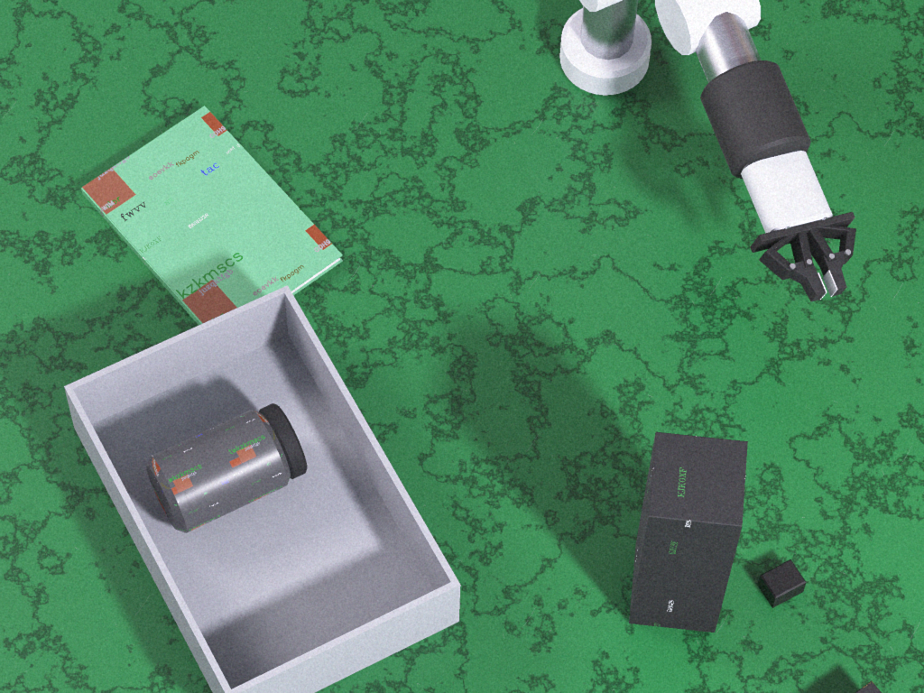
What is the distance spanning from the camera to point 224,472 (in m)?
2.19

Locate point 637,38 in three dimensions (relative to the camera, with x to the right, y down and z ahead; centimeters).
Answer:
(15.4, -27.1, 243.3)

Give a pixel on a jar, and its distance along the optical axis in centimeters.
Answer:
(226, 467), 219.5 centimeters

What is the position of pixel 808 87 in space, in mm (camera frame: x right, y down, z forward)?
(308, -229, 2453)

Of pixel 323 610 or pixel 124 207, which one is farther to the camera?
pixel 124 207

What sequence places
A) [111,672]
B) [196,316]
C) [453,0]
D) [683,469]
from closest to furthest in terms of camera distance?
[683,469] < [111,672] < [196,316] < [453,0]

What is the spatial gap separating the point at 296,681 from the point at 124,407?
0.974ft

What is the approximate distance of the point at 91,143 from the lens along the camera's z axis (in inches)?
95.05

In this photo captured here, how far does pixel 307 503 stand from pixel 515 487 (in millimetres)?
171

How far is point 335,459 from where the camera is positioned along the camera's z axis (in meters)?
2.27

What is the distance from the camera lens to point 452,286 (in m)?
2.35

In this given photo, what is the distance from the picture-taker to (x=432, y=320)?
2.34m

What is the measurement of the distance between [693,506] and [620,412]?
0.911 feet

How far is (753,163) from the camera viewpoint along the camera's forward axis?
221.3cm

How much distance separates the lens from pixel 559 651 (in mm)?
2199

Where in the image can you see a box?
(688, 531)

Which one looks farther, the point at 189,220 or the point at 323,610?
the point at 189,220

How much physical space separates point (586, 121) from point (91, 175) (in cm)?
43.5

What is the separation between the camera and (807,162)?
2224 millimetres
